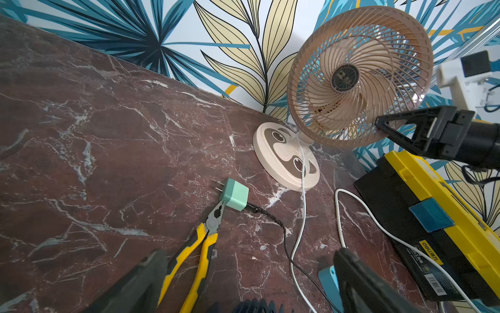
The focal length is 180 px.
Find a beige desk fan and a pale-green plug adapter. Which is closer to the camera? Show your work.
Beige desk fan: at (360, 76), depth: about 35.0 cm
Pale-green plug adapter: at (235, 193), depth: about 30.9 cm
Comparison: 30.9 < 35.0
Closer: pale-green plug adapter
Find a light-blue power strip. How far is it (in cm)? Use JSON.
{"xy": [328, 279], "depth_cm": 31.0}
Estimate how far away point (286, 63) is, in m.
0.525
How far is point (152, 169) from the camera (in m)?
0.289
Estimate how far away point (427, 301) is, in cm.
44.5
